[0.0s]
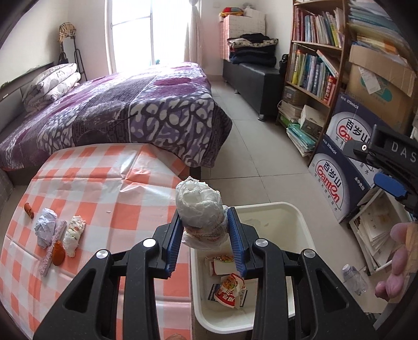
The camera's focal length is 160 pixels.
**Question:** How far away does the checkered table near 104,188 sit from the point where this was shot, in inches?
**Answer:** 12.5 inches

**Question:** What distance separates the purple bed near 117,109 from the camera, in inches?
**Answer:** 18.0 inches

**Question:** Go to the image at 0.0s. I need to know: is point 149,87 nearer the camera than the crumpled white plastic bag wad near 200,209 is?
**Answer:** No

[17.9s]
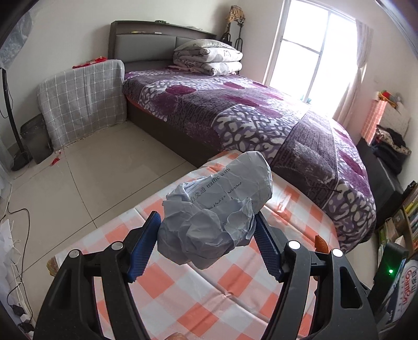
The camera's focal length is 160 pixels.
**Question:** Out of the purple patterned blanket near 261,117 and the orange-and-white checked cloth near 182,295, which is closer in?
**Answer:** The orange-and-white checked cloth

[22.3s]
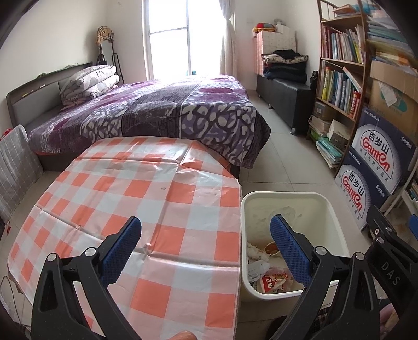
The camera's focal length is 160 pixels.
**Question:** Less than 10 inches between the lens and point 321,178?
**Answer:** No

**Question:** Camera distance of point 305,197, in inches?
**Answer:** 12.8 inches

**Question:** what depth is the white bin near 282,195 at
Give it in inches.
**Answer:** 13.0 inches

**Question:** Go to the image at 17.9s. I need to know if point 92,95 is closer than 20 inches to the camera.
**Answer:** No

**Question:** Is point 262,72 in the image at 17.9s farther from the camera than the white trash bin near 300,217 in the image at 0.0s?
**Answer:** Yes

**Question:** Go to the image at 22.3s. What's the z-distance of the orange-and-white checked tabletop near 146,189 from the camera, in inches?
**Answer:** 14.1 inches

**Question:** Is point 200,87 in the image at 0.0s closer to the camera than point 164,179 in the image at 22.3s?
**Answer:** No

